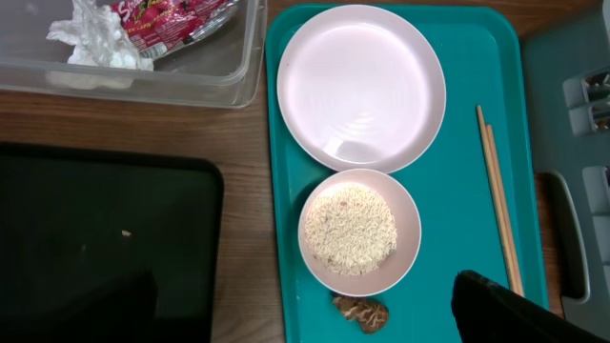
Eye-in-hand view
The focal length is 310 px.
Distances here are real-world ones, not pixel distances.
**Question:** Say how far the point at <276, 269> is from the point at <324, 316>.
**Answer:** 7.2cm

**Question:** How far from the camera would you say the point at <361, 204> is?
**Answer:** 32.9cm

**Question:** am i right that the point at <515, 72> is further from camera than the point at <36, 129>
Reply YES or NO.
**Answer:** YES

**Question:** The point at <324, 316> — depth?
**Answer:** 32.9cm

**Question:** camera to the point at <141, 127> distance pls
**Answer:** 31.5cm

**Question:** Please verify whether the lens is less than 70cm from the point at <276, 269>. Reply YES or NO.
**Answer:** YES

